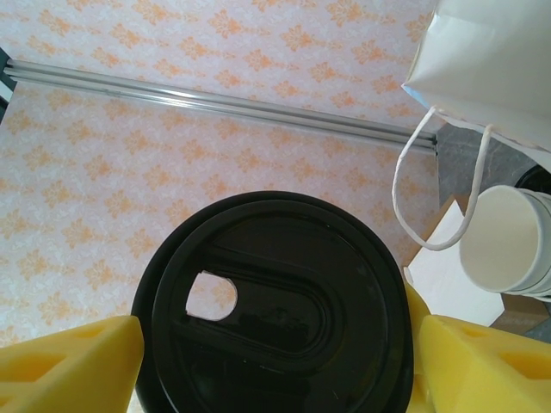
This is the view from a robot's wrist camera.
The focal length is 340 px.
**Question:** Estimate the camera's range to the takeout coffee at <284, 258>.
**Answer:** About 4.1 in from the camera.

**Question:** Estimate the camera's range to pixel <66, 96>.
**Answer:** About 29.2 in from the camera.

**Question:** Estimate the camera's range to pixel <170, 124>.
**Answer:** About 29.5 in from the camera.

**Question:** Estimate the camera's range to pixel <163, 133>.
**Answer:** About 29.2 in from the camera.

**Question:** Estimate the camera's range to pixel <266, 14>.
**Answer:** About 20.9 in from the camera.

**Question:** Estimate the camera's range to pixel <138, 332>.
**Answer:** About 3.6 in from the camera.

